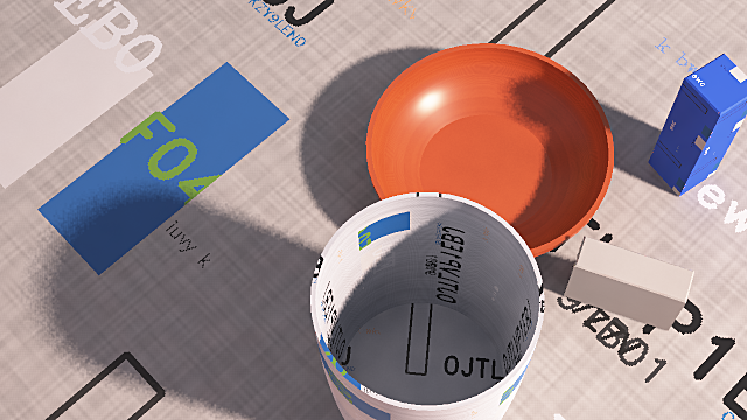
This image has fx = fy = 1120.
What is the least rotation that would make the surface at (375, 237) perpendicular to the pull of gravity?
about 89°

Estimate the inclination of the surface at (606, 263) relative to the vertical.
about 90°

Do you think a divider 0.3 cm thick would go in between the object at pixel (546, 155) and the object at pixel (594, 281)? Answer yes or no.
yes

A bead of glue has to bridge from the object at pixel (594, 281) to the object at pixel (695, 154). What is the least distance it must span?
about 6.0 cm

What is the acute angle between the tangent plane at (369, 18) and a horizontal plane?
about 0°

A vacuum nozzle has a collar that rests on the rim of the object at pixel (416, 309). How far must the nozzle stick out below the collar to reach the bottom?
about 11.4 cm

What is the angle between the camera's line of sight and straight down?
about 26°

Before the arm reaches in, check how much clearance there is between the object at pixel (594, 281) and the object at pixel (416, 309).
about 4.2 cm

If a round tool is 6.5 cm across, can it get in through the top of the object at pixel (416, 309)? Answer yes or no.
yes

